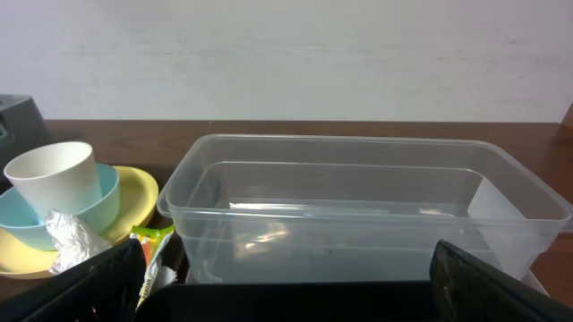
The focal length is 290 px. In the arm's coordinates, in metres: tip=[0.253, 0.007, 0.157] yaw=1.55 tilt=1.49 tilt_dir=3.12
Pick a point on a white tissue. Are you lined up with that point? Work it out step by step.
White tissue: at (78, 242)
Going straight down, the gripper lands: below the image
Error right in the image ~ -0.182 m
Error up in the image ~ 0.115 m
Image right, in the arm's axes = (cos(yaw), sin(yaw)) = (cos(1.55), sin(1.55)) = (0.021, 1.000)
Image up, in the arm's axes = (-sin(yaw), cos(yaw)) = (-1.000, 0.021)
Move = error right * image right + error up * image up = -0.182 * (0.021, 1.000) + 0.115 * (-1.000, 0.021) = (-0.119, -0.180) m
Target = tip + move = (0.253, 0.007) + (-0.119, -0.180) = (0.134, -0.173) m
Length of the move = sqrt((-0.119)**2 + (-0.180)**2) = 0.216 m
Lined up (within 0.02 m)? 0.216 >= 0.02, so no
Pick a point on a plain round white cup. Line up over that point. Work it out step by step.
Plain round white cup: at (38, 182)
Going straight down, the gripper lands: below the image
Error right in the image ~ -0.238 m
Error up in the image ~ 0.163 m
Image right, in the arm's axes = (cos(yaw), sin(yaw)) = (cos(1.55), sin(1.55)) = (0.021, 1.000)
Image up, in the arm's axes = (-sin(yaw), cos(yaw)) = (-1.000, 0.021)
Move = error right * image right + error up * image up = -0.238 * (0.021, 1.000) + 0.163 * (-1.000, 0.021) = (-0.168, -0.235) m
Target = tip + move = (0.253, 0.007) + (-0.168, -0.235) = (0.085, -0.228) m
Length of the move = sqrt((-0.168)**2 + (-0.235)**2) = 0.289 m
Lined up before the move (within 0.02 m)? 0.289 >= 0.02, so no
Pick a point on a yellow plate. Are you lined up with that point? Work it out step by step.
Yellow plate: at (27, 262)
Going straight down, the gripper lands: below the image
Error right in the image ~ -0.267 m
Error up in the image ~ 0.137 m
Image right, in the arm's axes = (cos(yaw), sin(yaw)) = (cos(1.55), sin(1.55)) = (0.021, 1.000)
Image up, in the arm's axes = (-sin(yaw), cos(yaw)) = (-1.000, 0.021)
Move = error right * image right + error up * image up = -0.267 * (0.021, 1.000) + 0.137 * (-1.000, 0.021) = (-0.143, -0.264) m
Target = tip + move = (0.253, 0.007) + (-0.143, -0.264) = (0.110, -0.257) m
Length of the move = sqrt((-0.143)**2 + (-0.264)**2) = 0.300 m
Lined up (within 0.02 m)? 0.300 >= 0.02, so no
